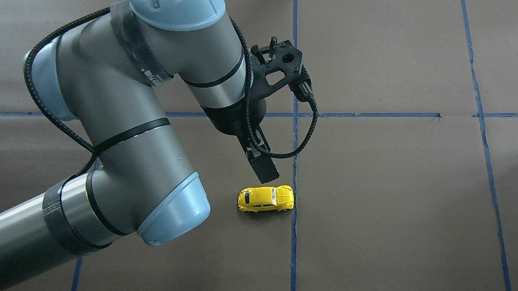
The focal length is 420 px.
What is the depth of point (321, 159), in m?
0.86
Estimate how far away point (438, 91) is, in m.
0.93
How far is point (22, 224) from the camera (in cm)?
40.4
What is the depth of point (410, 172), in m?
0.85
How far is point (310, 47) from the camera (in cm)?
96.4
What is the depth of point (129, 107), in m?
0.39
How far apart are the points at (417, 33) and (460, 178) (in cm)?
36.0
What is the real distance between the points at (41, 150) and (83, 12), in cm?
35.1
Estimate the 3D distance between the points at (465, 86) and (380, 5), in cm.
28.1
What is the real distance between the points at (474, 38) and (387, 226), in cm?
50.0
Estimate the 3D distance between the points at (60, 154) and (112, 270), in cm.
26.9
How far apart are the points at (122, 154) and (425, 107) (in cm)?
68.1
